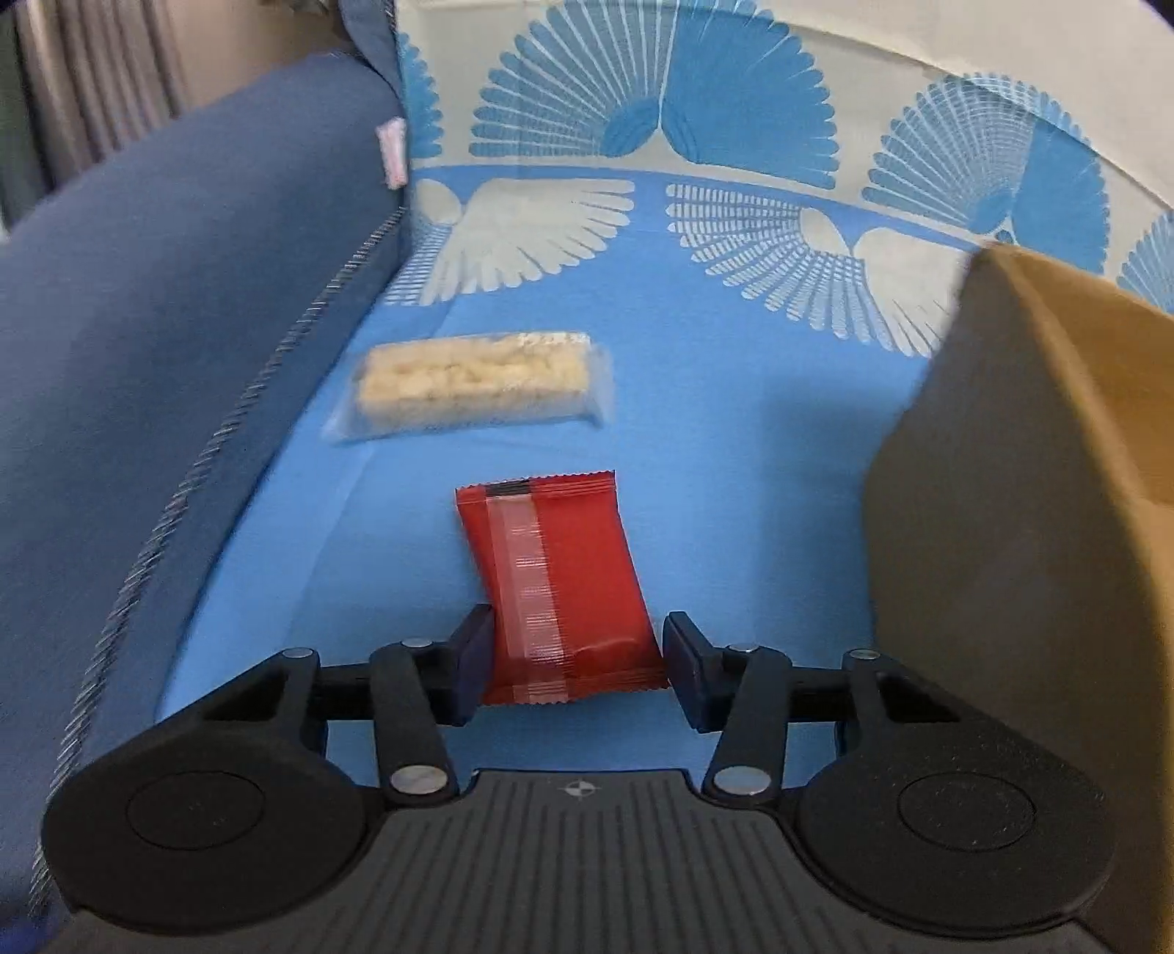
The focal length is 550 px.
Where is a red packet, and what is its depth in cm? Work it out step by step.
Pixel: (548, 541)
Edges: (491, 597), (635, 577)
Size in pixels = sqrt((635 - 491)^2 + (597 - 577)^2) = 145 px
Actual size: about 4.0 cm
Depth = focal length * actual size / size in pixels = 550 * 4.0 / 145 = 15.2 cm
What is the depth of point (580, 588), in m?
0.148
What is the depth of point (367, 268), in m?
0.316
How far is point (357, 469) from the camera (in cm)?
24.1
